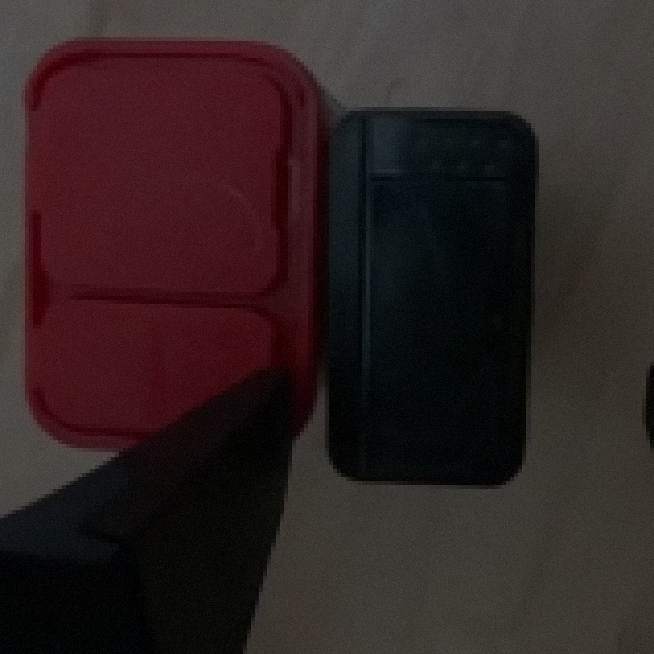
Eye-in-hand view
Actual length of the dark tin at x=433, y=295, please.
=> I'd say 5.5cm.
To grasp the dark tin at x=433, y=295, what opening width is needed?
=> Somewhere near 2.9cm.
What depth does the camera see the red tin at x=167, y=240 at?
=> Looks like 10.5cm.
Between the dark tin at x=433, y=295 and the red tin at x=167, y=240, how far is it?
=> ~4.0cm
